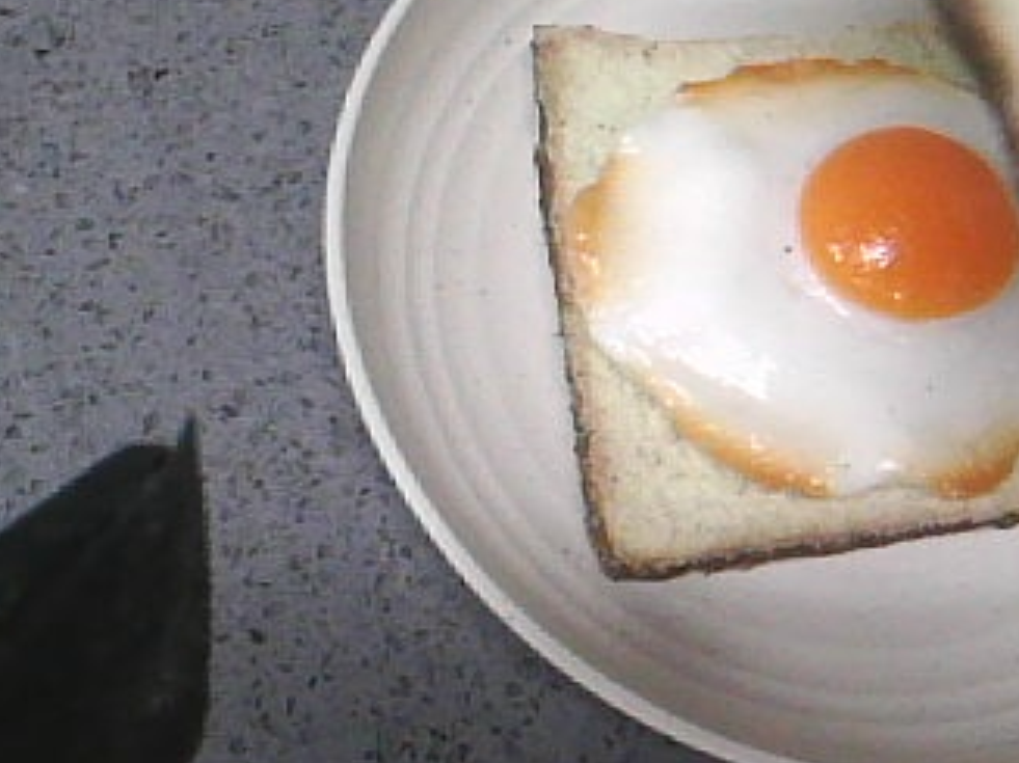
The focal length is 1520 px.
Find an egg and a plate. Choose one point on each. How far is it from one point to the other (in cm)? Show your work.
Egg: pixel (805, 263), depth ≈ 27.8 cm
Plate: pixel (964, 661), depth ≈ 26.8 cm
Difference across the image ≈ 7.4 cm
Depth difference = 27.8 - 26.8 = 1.0 cm
Straight-line distance = sqrt(difference across the image^2 + depth difference^2) = sqrt(7.4^2 + 1.0^2) = 7.5 cm
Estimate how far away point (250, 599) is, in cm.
25.9
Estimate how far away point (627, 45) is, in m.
0.305
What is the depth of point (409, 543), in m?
0.269
